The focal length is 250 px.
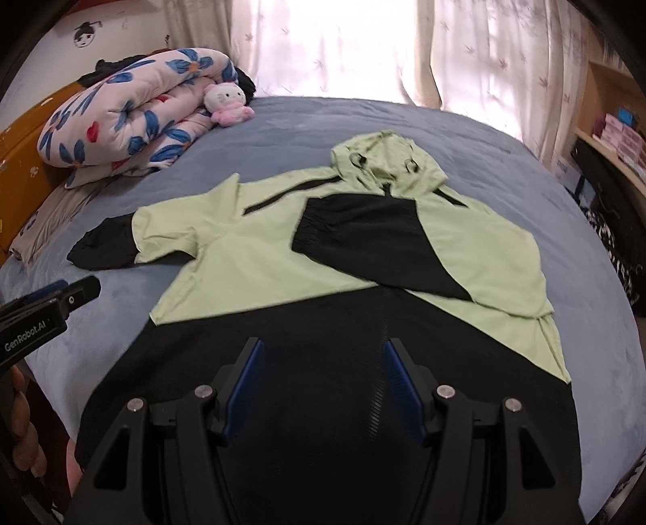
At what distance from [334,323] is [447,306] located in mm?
137

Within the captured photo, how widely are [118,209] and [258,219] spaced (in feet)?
1.44

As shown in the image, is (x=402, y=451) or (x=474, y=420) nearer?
(x=474, y=420)

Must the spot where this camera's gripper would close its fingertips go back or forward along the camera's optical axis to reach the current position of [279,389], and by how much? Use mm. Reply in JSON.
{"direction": "forward", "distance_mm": 75}

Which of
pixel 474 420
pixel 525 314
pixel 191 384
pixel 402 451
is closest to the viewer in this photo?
pixel 474 420

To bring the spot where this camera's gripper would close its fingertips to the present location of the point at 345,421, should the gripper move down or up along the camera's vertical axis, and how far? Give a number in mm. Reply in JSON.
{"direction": "down", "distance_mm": 86}

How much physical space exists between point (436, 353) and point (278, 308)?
0.17m

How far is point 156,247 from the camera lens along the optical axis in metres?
0.32

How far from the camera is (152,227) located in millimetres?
361

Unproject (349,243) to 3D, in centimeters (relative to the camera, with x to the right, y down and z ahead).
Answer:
(3.5, -4.8, 34.0)

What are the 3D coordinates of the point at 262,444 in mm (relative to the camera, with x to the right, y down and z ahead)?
(-52, 139, 170)

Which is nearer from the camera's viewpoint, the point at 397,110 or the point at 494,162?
the point at 494,162

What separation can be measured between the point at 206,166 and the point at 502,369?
0.71 metres

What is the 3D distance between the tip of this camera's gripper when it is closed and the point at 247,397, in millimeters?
55

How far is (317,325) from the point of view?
9.87 inches

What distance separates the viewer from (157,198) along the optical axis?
46.3 cm

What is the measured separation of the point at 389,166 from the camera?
1.526 ft

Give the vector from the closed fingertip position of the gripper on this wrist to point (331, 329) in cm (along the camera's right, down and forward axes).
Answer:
(0.6, 1.5, 11.8)

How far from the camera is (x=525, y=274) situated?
283mm

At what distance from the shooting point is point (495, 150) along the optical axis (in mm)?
630

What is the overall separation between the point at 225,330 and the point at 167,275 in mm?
150

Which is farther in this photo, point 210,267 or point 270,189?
point 270,189

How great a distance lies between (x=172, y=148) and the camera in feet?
1.92

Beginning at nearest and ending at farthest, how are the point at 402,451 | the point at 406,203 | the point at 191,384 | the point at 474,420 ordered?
1. the point at 474,420
2. the point at 402,451
3. the point at 191,384
4. the point at 406,203

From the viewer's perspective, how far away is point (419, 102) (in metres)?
0.94

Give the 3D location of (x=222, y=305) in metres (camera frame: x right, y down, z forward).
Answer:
(-0.119, 0.031, 0.271)

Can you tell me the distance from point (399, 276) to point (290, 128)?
621 mm
